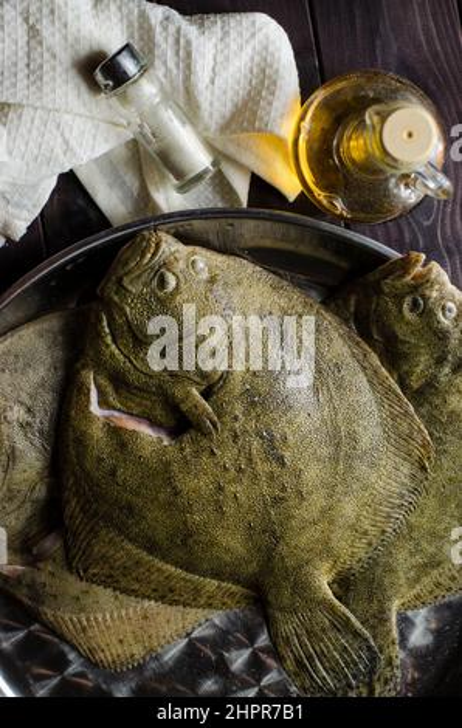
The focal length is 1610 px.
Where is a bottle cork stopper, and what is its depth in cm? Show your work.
Pixel: (410, 135)
Endpoints: (410, 106), (410, 163)
Size in pixels = 163 − 106 = 57 px
Real size ≈ 3.4 cm
Depth = focal length × real size / size in pixels = 1610 × 3.4 / 57 = 96.0 cm
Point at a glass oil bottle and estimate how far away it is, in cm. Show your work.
Pixel: (369, 147)
Endpoints: (298, 121), (451, 186)
Size in pixels = √((451 − 298)² + (186 − 121)²) = 166 px
Real size ≈ 10.3 cm
Depth = focal length × real size / size in pixels = 1610 × 10.3 / 166 = 99.9 cm
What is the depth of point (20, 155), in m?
0.976
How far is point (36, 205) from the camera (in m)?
0.990
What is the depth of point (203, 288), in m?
0.934
